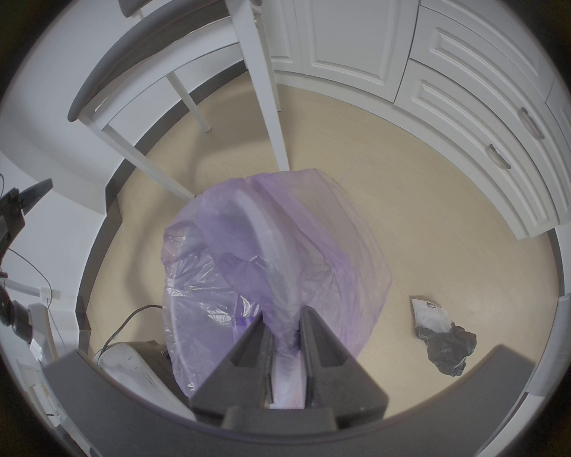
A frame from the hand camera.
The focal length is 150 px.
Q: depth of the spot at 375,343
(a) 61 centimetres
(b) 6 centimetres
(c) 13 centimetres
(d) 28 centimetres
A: (d) 28 centimetres
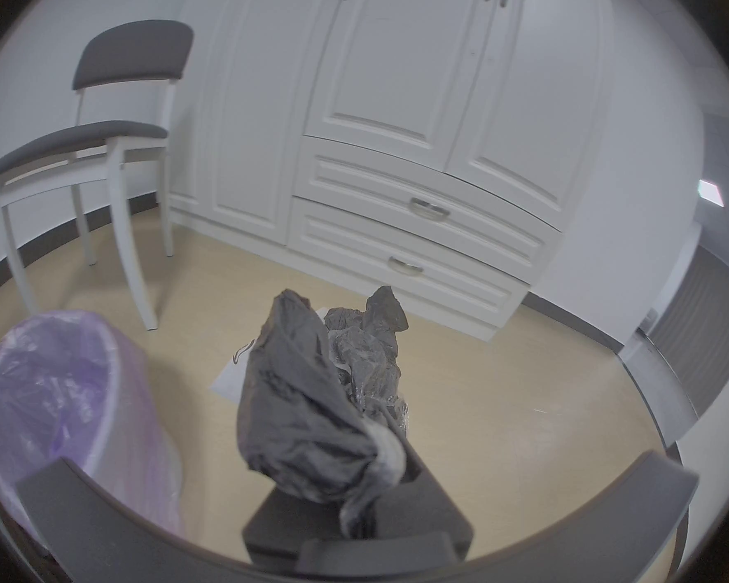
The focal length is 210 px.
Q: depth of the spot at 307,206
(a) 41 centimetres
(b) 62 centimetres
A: (b) 62 centimetres
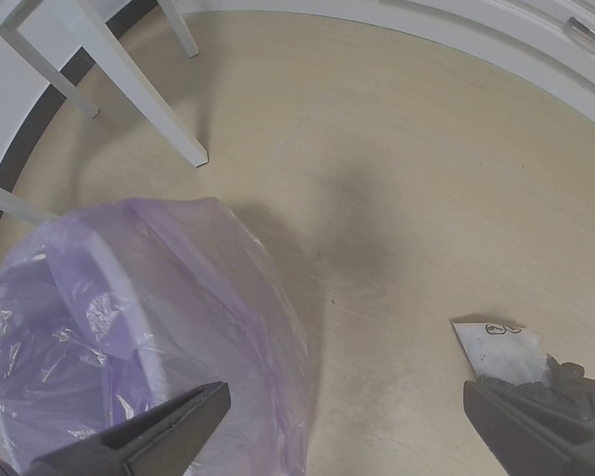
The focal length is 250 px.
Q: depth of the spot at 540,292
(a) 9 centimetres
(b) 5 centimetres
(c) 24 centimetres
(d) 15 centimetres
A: (c) 24 centimetres
